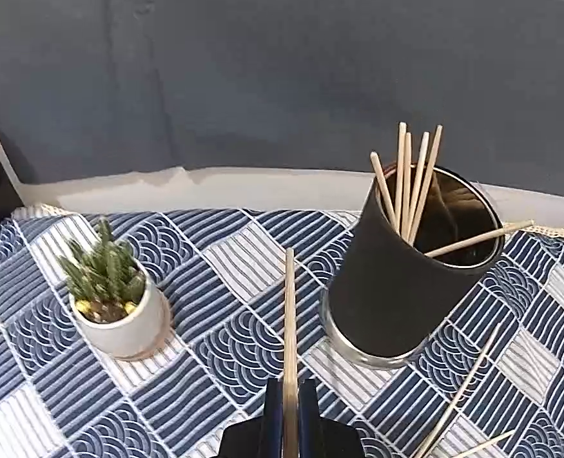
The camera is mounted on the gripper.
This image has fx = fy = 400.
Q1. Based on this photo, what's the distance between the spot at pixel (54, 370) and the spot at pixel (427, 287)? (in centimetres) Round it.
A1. 33cm

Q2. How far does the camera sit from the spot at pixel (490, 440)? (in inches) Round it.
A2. 12in

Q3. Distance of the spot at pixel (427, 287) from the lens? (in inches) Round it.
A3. 10in

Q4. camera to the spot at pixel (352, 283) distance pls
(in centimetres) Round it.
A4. 30cm

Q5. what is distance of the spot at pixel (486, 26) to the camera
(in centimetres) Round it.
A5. 33cm

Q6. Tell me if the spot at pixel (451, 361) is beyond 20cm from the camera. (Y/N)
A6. Y

